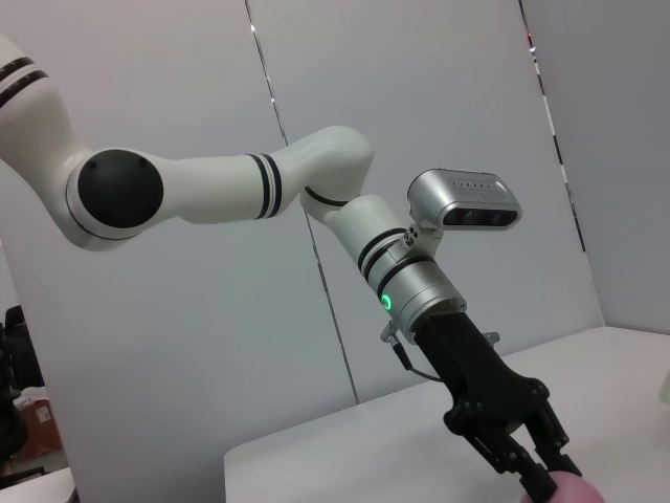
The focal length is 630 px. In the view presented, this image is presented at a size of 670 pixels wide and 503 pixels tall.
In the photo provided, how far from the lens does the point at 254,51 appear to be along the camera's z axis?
0.885 metres

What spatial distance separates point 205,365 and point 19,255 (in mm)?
283

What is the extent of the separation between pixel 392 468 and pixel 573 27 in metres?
0.617

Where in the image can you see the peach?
[575,490]

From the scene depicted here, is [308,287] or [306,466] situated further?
[308,287]

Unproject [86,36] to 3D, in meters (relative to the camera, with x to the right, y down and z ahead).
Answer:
(-0.337, -0.286, 0.844)

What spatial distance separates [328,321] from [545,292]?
13.25 inches

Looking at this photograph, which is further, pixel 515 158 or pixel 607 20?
pixel 515 158

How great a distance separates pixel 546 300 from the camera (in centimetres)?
96.8

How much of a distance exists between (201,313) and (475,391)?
51.9 centimetres

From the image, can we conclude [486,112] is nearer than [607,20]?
No

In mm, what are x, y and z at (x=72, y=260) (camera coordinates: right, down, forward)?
(-359, 10, 851)

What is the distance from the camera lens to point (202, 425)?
880 millimetres

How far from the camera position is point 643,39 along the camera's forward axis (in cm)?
73.7

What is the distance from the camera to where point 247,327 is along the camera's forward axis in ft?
2.933

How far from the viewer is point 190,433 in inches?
34.48

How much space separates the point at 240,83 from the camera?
2.892ft

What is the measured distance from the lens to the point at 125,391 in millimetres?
860
